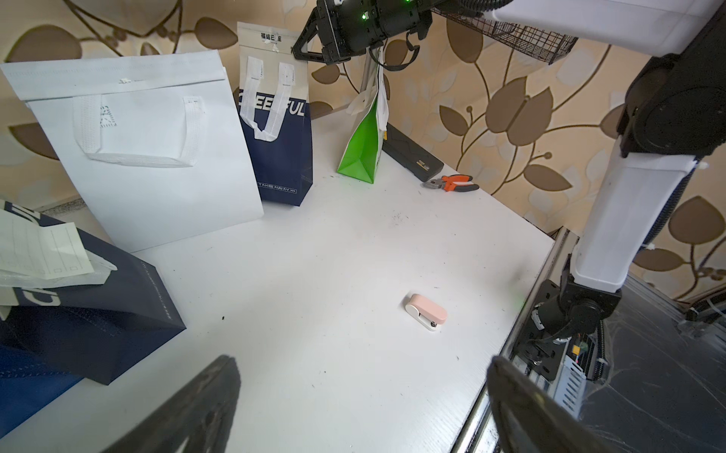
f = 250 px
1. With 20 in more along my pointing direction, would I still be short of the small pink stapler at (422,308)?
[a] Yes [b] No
b
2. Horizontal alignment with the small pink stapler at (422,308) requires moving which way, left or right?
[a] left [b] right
b
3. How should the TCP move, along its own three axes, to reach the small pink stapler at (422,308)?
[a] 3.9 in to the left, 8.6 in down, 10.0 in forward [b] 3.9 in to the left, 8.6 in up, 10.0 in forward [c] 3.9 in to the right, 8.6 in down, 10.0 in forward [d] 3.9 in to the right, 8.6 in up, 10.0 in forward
c
